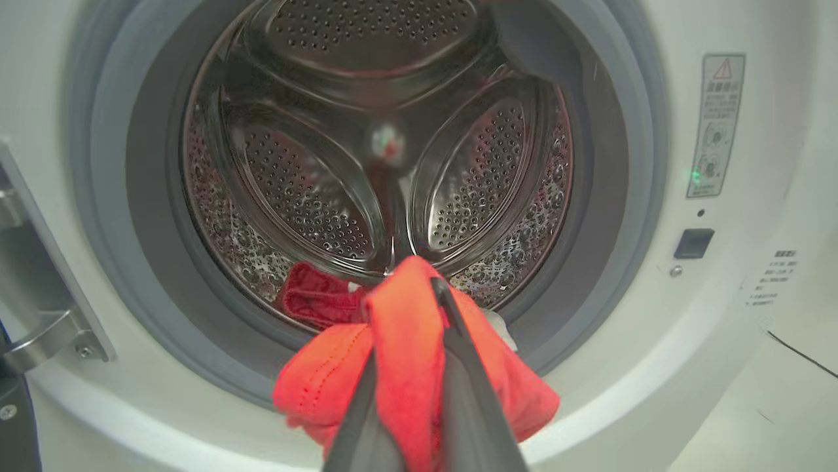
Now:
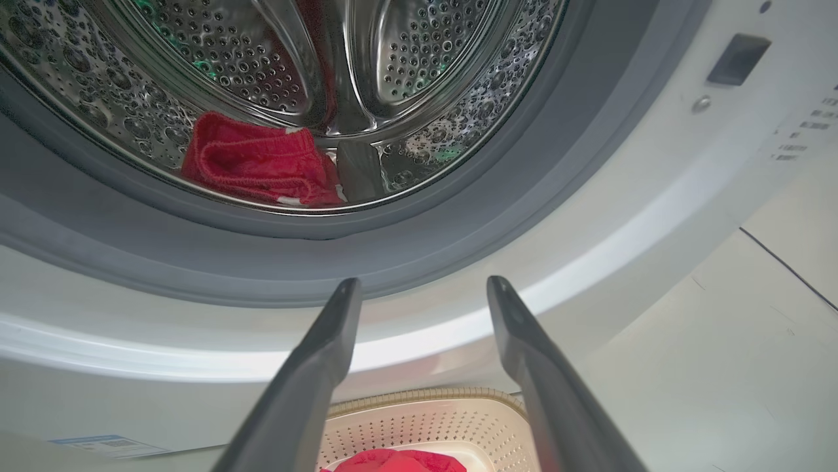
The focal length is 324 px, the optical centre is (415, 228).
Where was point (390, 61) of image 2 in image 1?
[438, 221]
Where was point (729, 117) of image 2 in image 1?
[701, 278]
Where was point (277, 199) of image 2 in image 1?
hidden
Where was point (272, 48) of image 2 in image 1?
[350, 215]
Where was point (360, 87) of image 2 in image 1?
[414, 240]
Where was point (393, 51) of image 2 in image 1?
[440, 215]
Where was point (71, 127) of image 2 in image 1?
[236, 284]
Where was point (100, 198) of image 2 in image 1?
[249, 336]
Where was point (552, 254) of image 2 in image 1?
[587, 389]
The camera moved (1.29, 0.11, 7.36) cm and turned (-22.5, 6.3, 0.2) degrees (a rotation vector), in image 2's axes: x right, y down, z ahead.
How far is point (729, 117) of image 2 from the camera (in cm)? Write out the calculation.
Match in image 1: (701, 278)
Lens distortion: too large to triangulate
Estimated depth ≈ 15.0 cm
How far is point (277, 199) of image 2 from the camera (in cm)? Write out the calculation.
Match in image 1: hidden, so can't triangulate
Estimated depth ≈ 22.8 cm
